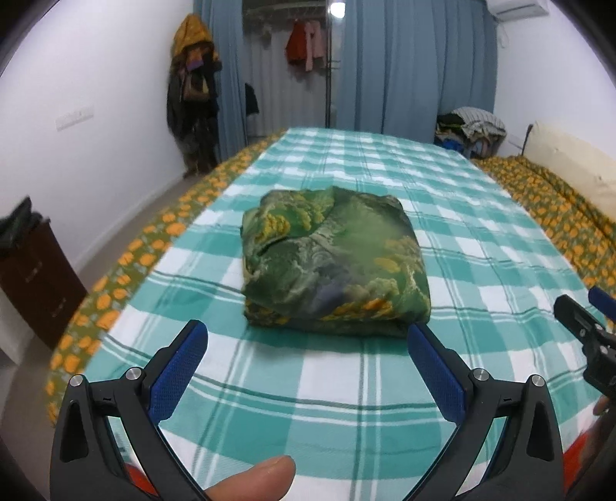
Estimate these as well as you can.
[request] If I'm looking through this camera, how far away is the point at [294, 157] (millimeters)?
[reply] About 978 millimeters.
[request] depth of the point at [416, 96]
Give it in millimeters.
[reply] About 1724 millimeters.
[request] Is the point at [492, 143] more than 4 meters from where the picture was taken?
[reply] No.
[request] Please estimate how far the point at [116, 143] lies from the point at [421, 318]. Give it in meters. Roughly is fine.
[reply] About 2.17 meters.
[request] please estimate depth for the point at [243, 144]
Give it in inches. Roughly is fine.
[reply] About 97 inches.
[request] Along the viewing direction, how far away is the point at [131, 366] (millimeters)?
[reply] About 267 millimeters.
